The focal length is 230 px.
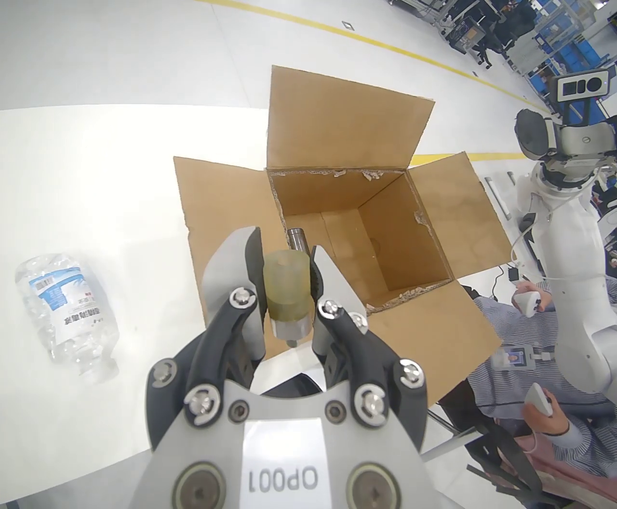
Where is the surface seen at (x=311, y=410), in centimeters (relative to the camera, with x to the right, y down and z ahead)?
(0.5, 4.3, 6.1)

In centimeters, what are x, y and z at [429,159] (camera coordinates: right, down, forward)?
(126.1, -84.6, 208.1)

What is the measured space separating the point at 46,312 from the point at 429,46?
4.777 m

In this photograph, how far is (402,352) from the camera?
0.284m

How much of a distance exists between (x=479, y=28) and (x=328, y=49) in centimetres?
380.6

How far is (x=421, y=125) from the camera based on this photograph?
0.397 meters

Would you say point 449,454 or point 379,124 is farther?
point 449,454

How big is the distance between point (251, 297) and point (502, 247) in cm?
50.5

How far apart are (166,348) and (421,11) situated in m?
5.519

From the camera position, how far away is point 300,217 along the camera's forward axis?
51.0cm

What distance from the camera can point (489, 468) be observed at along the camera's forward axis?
2.287 feet

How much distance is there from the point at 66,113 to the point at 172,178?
226mm

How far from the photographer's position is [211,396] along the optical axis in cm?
6.2

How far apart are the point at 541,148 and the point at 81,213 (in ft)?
2.106

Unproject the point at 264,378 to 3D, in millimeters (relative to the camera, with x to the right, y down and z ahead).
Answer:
(-48, 216, 385)

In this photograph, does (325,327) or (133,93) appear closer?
(325,327)

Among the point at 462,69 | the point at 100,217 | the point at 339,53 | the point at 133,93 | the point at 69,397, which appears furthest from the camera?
the point at 462,69

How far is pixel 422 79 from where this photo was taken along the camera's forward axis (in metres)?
2.621

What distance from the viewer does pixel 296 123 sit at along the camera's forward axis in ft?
0.978

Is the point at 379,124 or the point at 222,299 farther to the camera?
the point at 379,124

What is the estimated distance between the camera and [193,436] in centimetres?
5.6

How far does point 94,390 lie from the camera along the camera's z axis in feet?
0.962

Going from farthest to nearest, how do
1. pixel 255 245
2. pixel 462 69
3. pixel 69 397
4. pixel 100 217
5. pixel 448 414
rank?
1. pixel 462 69
2. pixel 448 414
3. pixel 100 217
4. pixel 69 397
5. pixel 255 245
